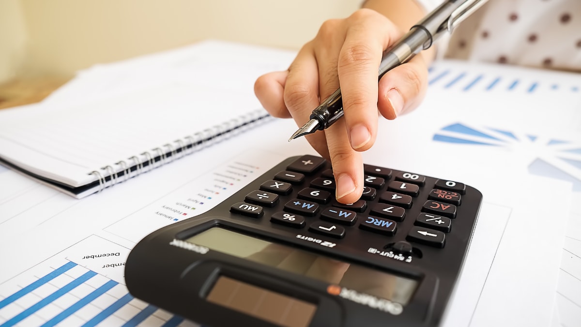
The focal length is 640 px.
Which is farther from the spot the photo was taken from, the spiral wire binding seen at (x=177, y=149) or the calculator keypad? I think the spiral wire binding.
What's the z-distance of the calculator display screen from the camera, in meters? It's 0.217 m away.
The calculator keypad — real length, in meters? Around 0.086 m, longest side.
